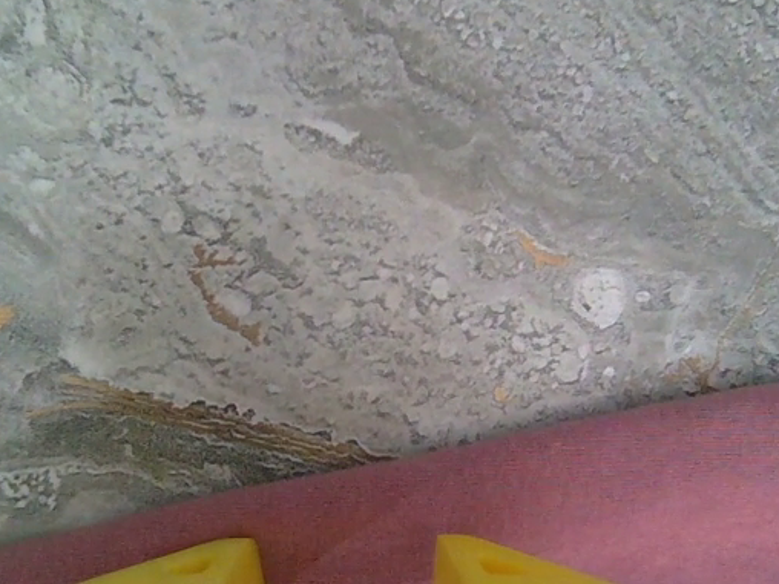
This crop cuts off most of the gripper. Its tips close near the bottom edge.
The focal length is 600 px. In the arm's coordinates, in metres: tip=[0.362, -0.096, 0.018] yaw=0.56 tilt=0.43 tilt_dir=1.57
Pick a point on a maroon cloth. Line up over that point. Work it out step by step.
Maroon cloth: pixel (683, 501)
Going straight down, the gripper lands at: (342, 568)
Error right in the picture ~ 0.059 m
Error up in the picture ~ 0.006 m
Picture right, in the arm's axes = (cos(yaw), sin(yaw)) = (cos(0.56), sin(0.56)) = (0.847, 0.531)
Picture up, in the arm's axes = (-sin(yaw), cos(yaw)) = (-0.531, 0.847)
Move = error right * picture right + error up * picture up = 0.059 * (0.847, 0.531) + 0.006 * (-0.531, 0.847) = (0.047, 0.036) m
Goal = tip + move = (0.362, -0.096) + (0.047, 0.036) = (0.409, -0.060) m
Distance to move = sqrt(0.047**2 + 0.036**2) = 0.059 m
Lined up already (within 0.02 m)? 0.059 >= 0.02, so no
